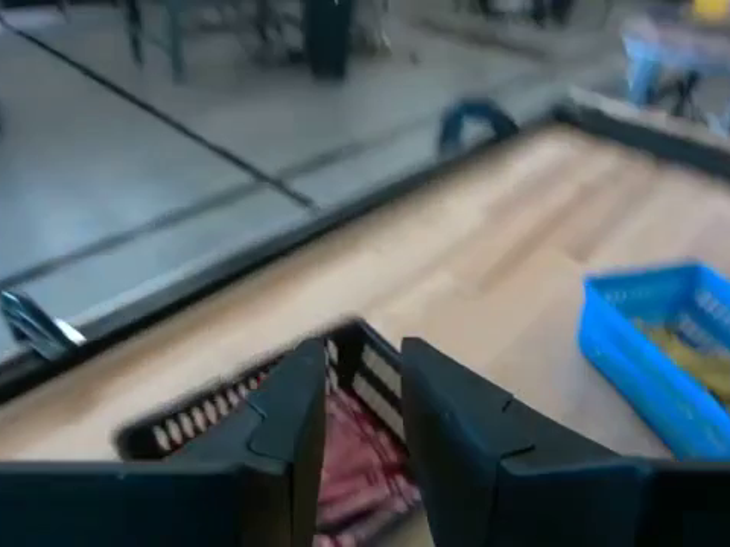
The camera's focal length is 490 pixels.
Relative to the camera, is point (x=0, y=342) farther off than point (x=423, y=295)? Yes
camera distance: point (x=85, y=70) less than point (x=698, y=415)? No
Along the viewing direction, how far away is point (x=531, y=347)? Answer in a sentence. Point (x=531, y=347) has a depth from the camera of 0.38 m.
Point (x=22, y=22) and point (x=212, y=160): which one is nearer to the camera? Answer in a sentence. Comparing how far point (x=22, y=22) and point (x=212, y=160) are from the camera, the nearer is point (x=212, y=160).
